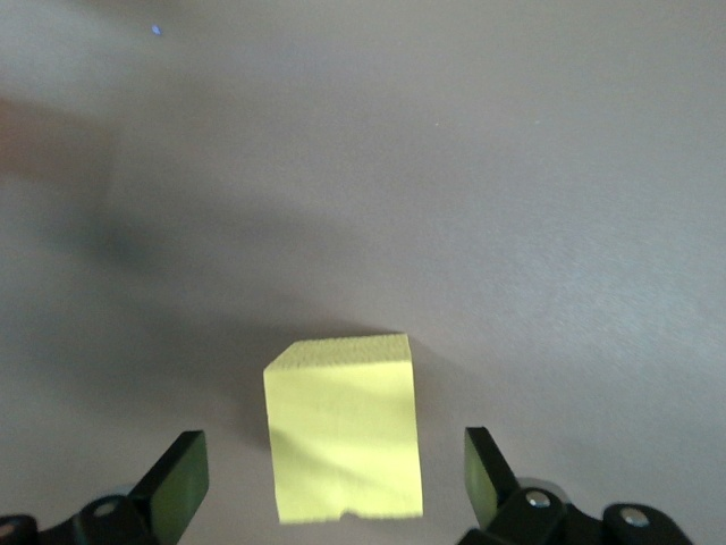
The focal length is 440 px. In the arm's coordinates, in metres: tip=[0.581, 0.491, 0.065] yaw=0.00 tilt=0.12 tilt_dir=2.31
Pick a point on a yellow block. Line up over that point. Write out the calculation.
Yellow block: at (344, 427)
Spot straight below the gripper: (339, 425)
Gap right in the image ≈ 0.001 m
Gap up in the image ≈ -0.001 m
Image right, in the arm's axes = (cos(yaw), sin(yaw)) = (cos(0.00), sin(0.00)) = (1.000, 0.000)
Image up, in the arm's axes = (-sin(yaw), cos(yaw)) = (0.000, 1.000)
Move = gap right × image right + gap up × image up = 0.001 × (1.000, 0.000) + (-0.001) × (0.000, 1.000) = (0.001, -0.001) m
Goal = tip + move = (0.581, 0.491) + (0.001, -0.001) = (0.582, 0.490) m
Distance to move = √(0.001² + (-0.001)²) = 0.001 m
Lined up before moving (within 0.02 m)? 0.001 < 0.02, so yes
